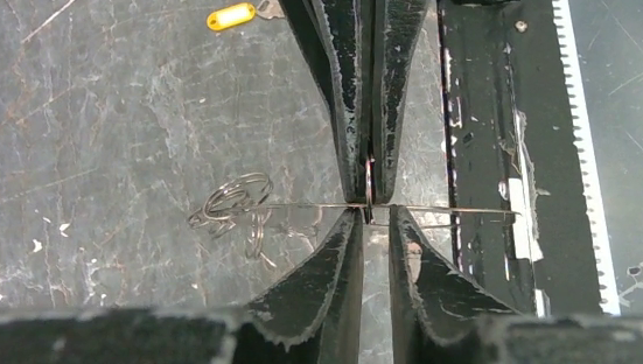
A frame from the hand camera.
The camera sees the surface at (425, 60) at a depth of 18.5 in.
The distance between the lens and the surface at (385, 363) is 15.6 in.
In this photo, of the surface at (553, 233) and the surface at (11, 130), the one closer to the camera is the surface at (553, 233).
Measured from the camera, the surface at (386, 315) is 16.0 in away.
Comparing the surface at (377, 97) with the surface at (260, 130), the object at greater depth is the surface at (260, 130).
